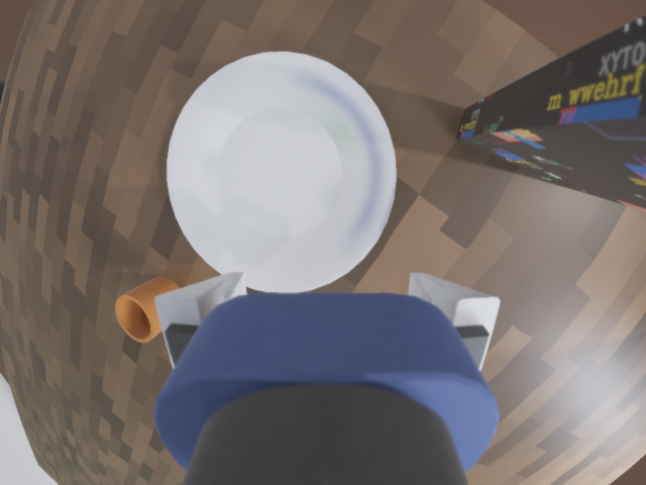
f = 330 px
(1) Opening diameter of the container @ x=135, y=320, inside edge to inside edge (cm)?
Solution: 3.7
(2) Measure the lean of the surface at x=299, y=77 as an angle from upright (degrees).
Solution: 60
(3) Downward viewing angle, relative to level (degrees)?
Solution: 70
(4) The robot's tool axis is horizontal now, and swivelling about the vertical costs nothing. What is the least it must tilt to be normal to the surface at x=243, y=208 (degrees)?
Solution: 90
